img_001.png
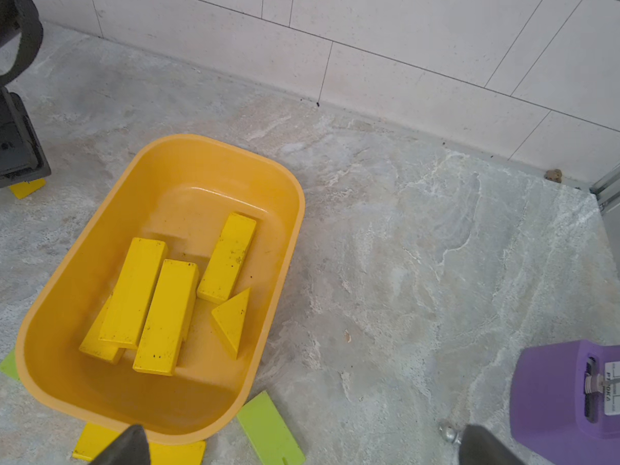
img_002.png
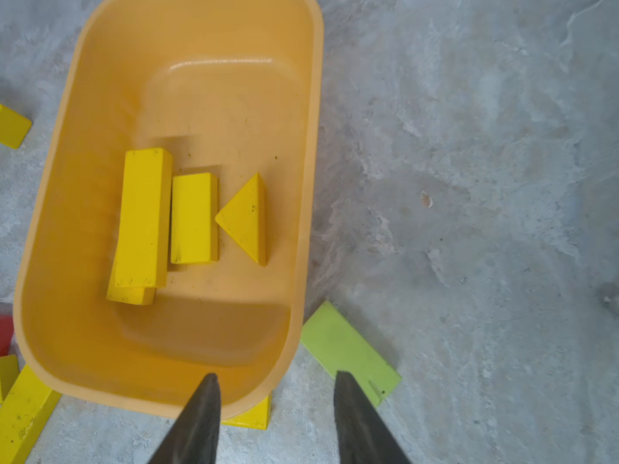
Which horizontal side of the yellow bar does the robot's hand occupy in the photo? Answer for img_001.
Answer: right
